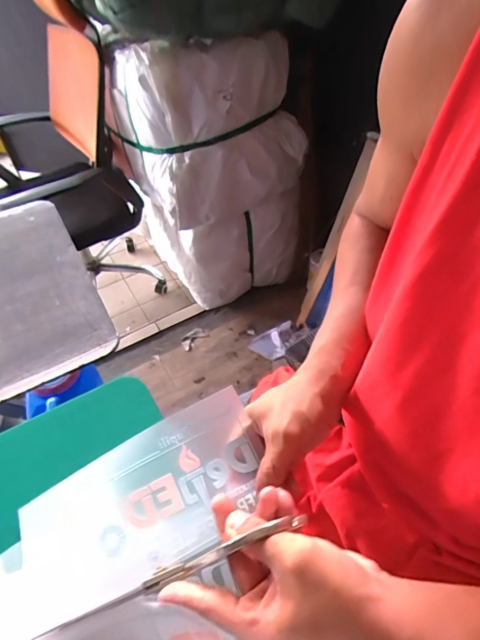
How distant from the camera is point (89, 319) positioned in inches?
21.32

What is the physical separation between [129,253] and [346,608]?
1.972 meters

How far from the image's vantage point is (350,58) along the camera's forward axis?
45.42 inches

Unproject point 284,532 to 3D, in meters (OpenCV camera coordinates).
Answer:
(0.030, 0.145, 0.264)

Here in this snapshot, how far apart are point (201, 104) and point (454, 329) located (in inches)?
39.63

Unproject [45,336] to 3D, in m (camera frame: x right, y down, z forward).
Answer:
(-0.260, 0.022, 0.516)

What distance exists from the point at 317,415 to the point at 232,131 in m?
1.005

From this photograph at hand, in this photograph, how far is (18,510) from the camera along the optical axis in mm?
373

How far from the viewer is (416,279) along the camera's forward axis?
268 millimetres

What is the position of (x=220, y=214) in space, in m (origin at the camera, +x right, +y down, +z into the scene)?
(-0.063, -0.344, 1.258)

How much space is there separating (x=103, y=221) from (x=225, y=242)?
43.6 centimetres

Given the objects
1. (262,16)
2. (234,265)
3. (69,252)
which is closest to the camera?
(69,252)

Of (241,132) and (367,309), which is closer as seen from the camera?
(367,309)

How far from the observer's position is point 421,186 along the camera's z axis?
264 mm

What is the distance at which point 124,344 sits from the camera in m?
1.489

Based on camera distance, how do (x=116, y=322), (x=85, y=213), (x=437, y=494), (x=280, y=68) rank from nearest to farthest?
(x=437, y=494) → (x=280, y=68) → (x=85, y=213) → (x=116, y=322)

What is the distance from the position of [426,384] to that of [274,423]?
13.0 cm

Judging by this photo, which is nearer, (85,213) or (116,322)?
(85,213)

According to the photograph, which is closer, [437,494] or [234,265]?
[437,494]

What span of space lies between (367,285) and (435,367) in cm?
13.8

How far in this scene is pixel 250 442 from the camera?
0.368m

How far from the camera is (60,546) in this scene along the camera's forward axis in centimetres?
34.1

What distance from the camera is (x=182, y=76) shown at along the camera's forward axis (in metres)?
0.995
